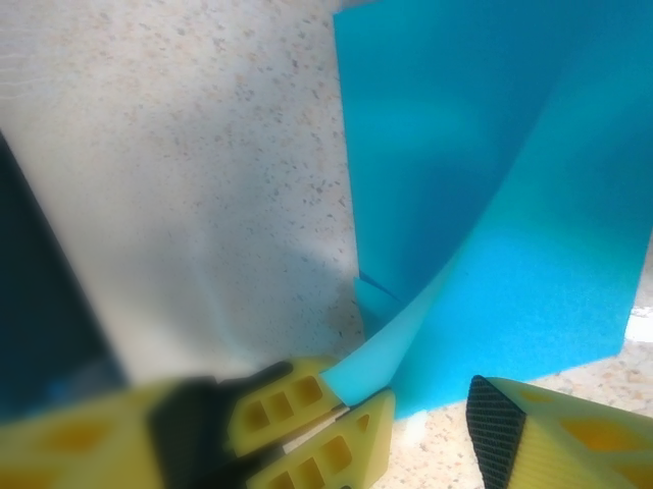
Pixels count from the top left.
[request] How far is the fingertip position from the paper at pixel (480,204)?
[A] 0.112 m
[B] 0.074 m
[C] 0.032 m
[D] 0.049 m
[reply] [B]
